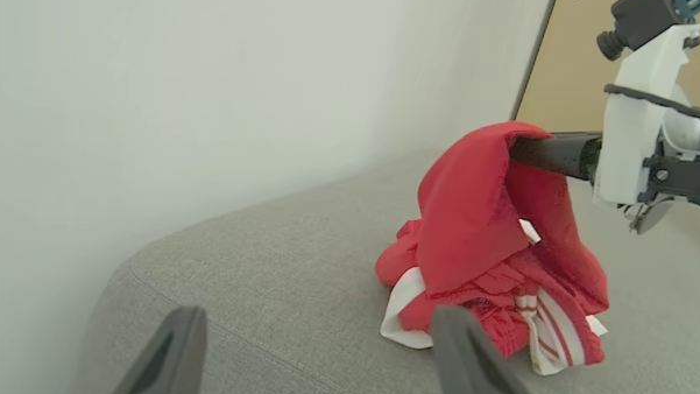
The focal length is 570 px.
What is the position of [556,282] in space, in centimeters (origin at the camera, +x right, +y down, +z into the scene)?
(14.5, 6.1, 40.2)

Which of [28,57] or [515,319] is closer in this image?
[515,319]

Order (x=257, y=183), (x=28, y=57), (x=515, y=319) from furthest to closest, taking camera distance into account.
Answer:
(x=257, y=183), (x=28, y=57), (x=515, y=319)

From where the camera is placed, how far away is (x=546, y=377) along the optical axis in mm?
407

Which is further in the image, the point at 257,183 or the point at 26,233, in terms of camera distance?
the point at 257,183

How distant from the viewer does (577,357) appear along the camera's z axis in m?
0.398

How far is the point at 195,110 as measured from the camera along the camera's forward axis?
641 millimetres

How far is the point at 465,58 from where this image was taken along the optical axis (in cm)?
125.6

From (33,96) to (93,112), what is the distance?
0.206 feet

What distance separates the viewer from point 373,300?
0.481 m

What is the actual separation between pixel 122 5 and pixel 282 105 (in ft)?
0.920

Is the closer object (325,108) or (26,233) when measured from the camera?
(26,233)

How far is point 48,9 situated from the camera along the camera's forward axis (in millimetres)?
463

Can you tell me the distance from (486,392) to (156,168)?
23.24 inches

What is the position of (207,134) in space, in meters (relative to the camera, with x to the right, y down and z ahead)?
(-0.166, -0.072, 0.671)

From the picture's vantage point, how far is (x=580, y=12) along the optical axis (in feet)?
4.802

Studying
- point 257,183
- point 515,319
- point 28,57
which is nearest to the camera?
point 515,319

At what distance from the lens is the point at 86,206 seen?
56.2 centimetres

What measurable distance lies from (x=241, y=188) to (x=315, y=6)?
253 mm

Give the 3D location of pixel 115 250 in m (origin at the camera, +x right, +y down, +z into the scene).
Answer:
(-0.256, 0.059, 0.613)

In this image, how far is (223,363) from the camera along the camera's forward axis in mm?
428

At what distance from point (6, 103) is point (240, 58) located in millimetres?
275

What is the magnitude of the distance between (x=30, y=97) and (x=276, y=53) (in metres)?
0.316
